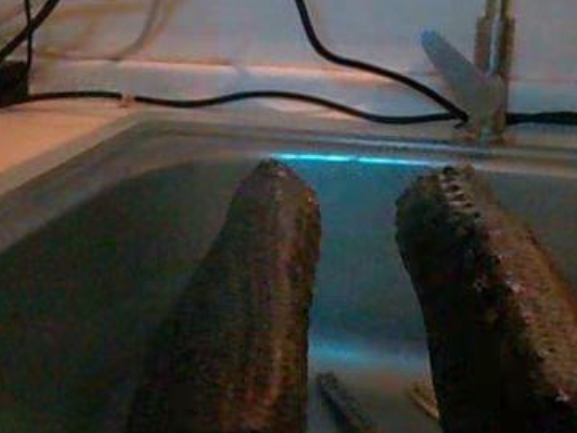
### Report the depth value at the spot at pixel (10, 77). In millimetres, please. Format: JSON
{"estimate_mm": 539}

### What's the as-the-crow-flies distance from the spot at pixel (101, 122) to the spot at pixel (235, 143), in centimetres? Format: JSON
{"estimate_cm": 12.0}

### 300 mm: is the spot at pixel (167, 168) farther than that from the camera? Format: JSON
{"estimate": true}

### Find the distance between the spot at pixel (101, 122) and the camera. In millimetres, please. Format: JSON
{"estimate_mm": 503}

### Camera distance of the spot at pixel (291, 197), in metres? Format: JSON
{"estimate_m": 0.086}

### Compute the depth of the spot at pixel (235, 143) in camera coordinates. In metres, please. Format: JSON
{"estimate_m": 0.456}

